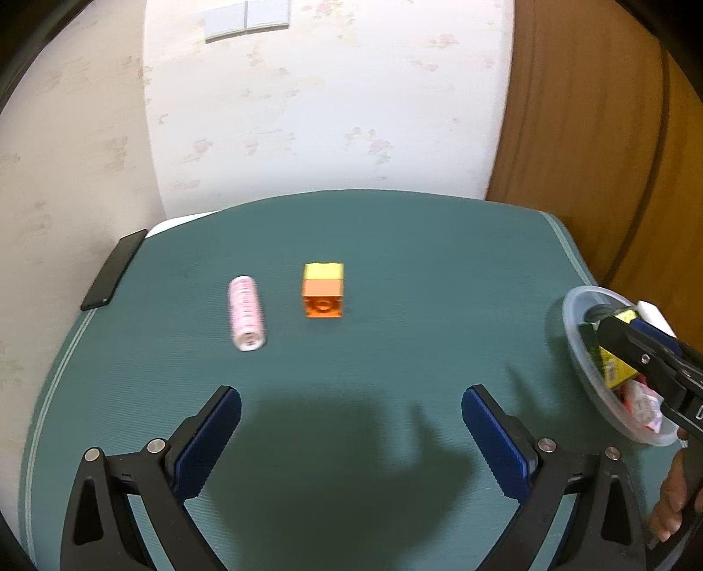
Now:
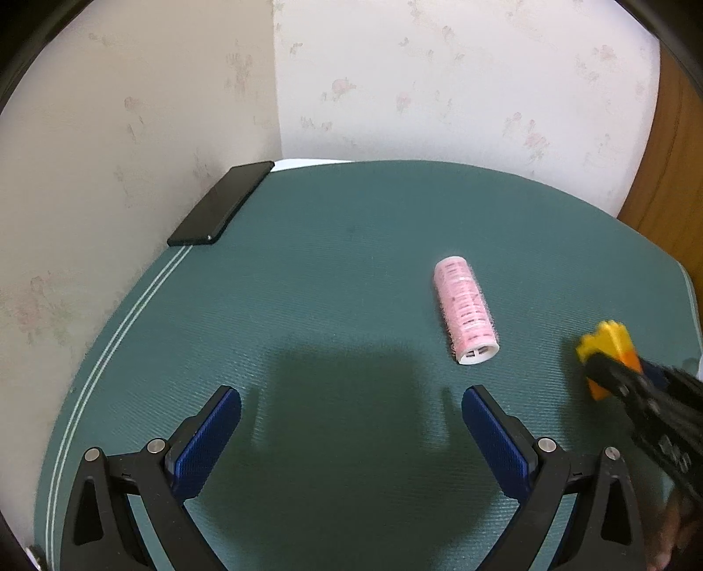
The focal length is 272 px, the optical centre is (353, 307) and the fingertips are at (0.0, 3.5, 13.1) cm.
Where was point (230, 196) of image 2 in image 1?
[119, 263]
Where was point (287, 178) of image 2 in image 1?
[159, 240]
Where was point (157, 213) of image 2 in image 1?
[71, 287]
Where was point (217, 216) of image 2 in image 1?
[111, 281]
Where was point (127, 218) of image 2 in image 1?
[50, 294]
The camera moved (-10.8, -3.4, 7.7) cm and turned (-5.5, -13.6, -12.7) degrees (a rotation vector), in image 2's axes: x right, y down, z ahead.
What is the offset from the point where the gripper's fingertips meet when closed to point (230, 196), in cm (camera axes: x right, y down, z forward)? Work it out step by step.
In image 1: (119, 263)
Lens distortion: too large to triangulate
Depth: about 27.0 cm
Right of the camera: about -14.0 cm
Down from the camera: about -12.7 cm
From the fingertips = (right, down, depth) - fingertips = (-14.0, -12.7, 27.0) - (0.0, 3.5, 13.1) = (-14.0, -16.2, 13.9) cm
Would the fingertips close on that exact spot? no
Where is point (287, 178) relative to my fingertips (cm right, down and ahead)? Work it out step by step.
In image 1: (159, 240)
Lens distortion: too large to triangulate
Depth: about 28.7 cm
Right of the camera: about -7.7 cm
Down from the camera: about -15.1 cm
From the fingertips = (right, down, depth) - fingertips = (-7.7, -15.1, 28.7) - (0.0, 3.5, 13.1) = (-7.7, -18.6, 15.6) cm
Would the fingertips close on that exact spot? no
